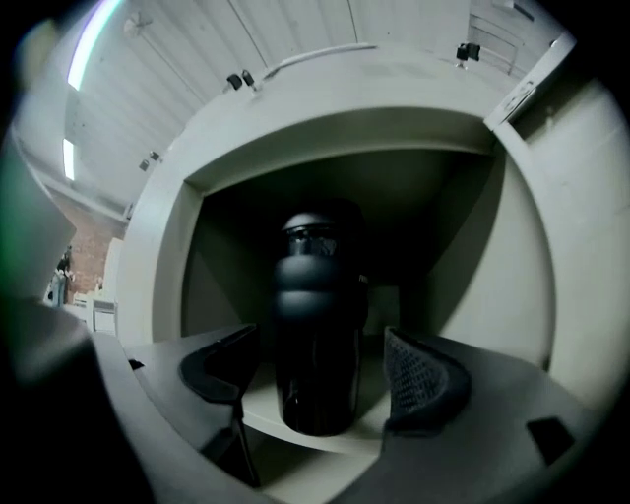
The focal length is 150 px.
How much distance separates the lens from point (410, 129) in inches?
2.65

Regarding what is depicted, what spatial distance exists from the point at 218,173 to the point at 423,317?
356 millimetres

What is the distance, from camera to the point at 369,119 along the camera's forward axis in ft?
0.23

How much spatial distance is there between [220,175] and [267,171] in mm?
45

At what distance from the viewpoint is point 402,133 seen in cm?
7.1

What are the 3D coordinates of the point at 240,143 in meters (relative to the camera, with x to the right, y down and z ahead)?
(-0.057, -0.081, 0.089)

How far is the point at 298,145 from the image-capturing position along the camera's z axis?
87 mm

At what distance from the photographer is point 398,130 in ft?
0.23

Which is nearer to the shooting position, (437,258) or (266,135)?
(266,135)

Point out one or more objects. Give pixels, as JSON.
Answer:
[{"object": "shelf", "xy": [315, 442]}, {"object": "black bottle", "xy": [315, 335]}]

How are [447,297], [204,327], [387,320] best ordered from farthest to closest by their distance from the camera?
[387,320]
[447,297]
[204,327]

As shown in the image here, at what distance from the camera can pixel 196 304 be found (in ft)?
0.39

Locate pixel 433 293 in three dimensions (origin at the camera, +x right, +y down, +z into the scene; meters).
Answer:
(0.182, 0.065, 0.194)

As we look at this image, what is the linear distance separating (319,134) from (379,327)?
45.6cm

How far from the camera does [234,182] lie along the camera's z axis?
0.11 m

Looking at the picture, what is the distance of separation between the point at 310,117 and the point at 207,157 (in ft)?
0.33

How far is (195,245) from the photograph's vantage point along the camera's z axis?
0.413 ft

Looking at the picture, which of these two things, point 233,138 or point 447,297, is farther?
point 447,297
